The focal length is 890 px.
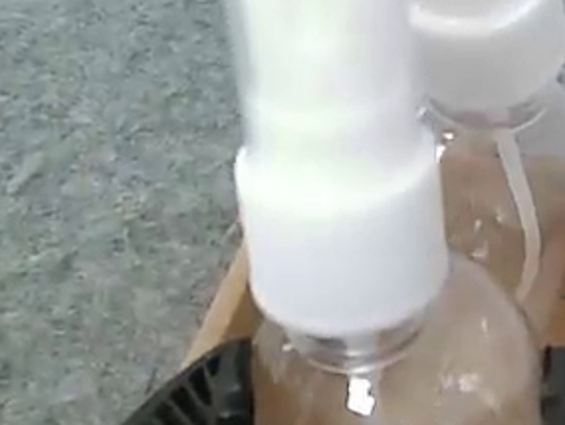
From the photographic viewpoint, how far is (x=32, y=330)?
22.5cm

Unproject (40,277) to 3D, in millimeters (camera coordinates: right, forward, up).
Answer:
(-59, 233, -16)

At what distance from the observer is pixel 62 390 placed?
0.708 feet

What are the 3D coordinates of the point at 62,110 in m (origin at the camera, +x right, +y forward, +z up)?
(-0.061, 0.263, 0.029)

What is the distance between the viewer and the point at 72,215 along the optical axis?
0.795 ft

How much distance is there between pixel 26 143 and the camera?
0.843ft

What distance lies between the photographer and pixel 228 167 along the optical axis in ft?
0.815

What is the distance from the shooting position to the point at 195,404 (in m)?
0.117

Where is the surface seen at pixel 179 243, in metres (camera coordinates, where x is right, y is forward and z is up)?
(-0.026, 0.235, -0.008)

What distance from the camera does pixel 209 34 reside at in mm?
276

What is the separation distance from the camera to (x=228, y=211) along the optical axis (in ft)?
0.789

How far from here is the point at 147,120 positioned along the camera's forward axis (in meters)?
0.259
